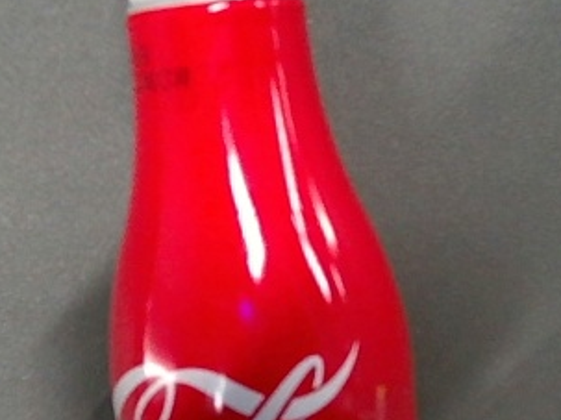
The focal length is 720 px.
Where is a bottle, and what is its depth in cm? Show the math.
Pixel: (263, 372)
Edge pixels: (118, 276), (386, 259)
Apparent size = √((386 − 118)² + (276 − 259)²) = 269 px
Real size ≈ 4.2 cm
Distance = focal length × real size ÷ apparent size = 720 × 4.2 ÷ 269 = 11.2 cm
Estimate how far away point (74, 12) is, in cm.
12.9
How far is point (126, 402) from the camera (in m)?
0.110
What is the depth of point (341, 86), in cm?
13.6
